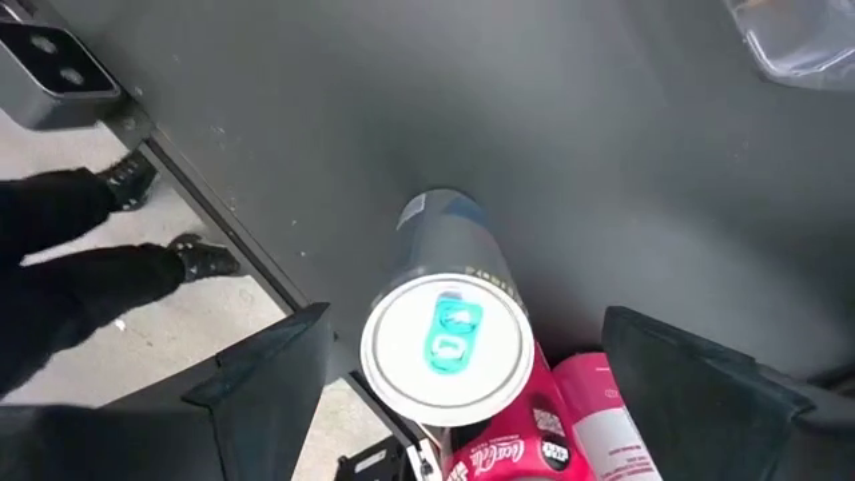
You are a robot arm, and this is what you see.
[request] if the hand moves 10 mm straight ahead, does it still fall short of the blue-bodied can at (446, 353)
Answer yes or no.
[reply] yes
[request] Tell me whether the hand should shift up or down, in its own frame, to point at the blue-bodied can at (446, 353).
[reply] down
